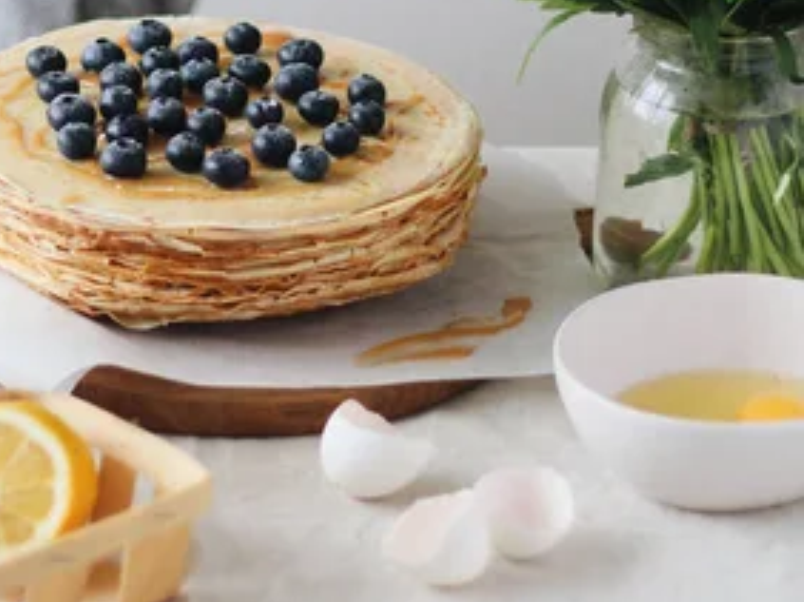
> Actual length of the pile of blueberries, please. Give it in m. Tell me briefly.
Estimated 0.14 m.
> Can you see whether the pile of blueberries or the lemon slice is farther from the camera? Tell me briefly.
I think the pile of blueberries.
> How far away from the viewer does the crepe sit? Give it in m. Tell me briefly.
It's about 1.25 m away.
> Checking: how far is the pile of blueberries at (x=212, y=104) from the lemon slice at (x=1, y=483)? Give it in m. Tell me briefly.
Around 0.26 m, point to point.
